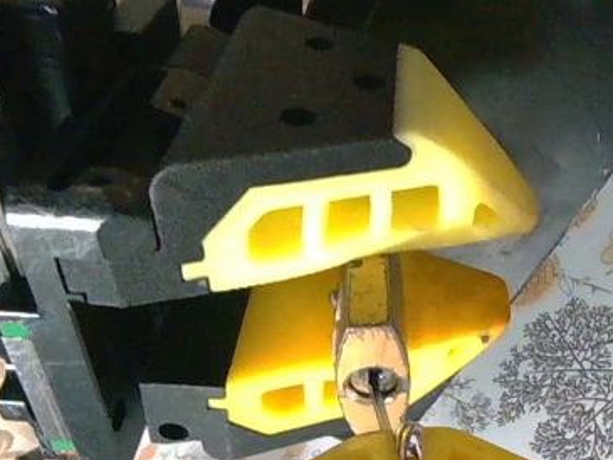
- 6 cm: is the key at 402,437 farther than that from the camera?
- Yes.
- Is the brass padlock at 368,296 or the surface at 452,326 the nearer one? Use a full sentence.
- In the comparison between the brass padlock at 368,296 and the surface at 452,326, the closer to the camera is the brass padlock at 368,296.
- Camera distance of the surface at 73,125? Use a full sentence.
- The distance from the camera to the surface at 73,125 comes out to 11.1 cm.
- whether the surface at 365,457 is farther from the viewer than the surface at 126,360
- No.
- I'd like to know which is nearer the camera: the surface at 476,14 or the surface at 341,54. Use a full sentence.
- Out of the surface at 476,14 and the surface at 341,54, closest to the camera is the surface at 341,54.
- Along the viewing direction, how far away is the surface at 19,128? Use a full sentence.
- The camera sees the surface at 19,128 at a depth of 10.8 cm.
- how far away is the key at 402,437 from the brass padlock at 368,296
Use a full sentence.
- As the crow flies, the brass padlock at 368,296 to the key at 402,437 is 2.7 cm.
